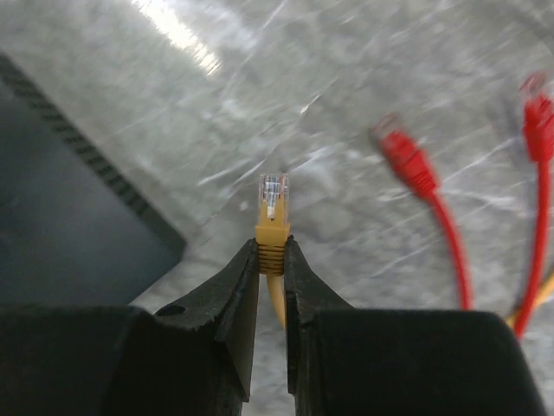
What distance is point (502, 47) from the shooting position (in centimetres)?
16.3

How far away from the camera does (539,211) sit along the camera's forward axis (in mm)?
191

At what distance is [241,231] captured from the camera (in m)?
0.16

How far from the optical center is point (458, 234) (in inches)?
7.24

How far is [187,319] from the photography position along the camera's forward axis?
0.217 feet

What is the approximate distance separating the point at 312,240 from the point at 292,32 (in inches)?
3.70

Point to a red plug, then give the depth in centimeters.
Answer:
(406, 156), 16.4 centimeters

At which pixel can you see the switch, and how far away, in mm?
[70,216], 119 mm

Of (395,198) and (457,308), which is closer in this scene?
(395,198)

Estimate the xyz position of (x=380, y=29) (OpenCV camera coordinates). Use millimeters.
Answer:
(43, -78, 150)

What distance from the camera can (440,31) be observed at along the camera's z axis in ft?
0.51

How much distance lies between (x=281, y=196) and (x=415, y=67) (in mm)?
89

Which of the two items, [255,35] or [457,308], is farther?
[457,308]

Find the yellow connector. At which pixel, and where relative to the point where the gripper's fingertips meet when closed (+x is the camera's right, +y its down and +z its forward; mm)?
[272,227], offset (1, -10, -13)

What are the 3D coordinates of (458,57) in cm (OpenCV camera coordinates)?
(8.3, -7.0, 16.0)

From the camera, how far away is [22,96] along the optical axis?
4.35 inches

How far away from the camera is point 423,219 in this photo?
0.18m

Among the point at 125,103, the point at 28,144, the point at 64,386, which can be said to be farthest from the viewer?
the point at 125,103

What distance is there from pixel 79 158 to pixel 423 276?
172mm
